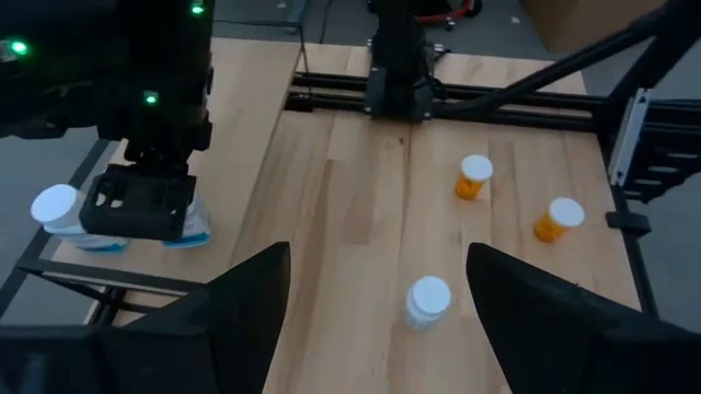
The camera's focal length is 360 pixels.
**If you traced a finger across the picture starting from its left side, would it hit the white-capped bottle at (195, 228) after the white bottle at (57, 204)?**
Yes

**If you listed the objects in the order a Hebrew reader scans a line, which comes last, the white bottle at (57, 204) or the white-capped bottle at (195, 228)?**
The white bottle

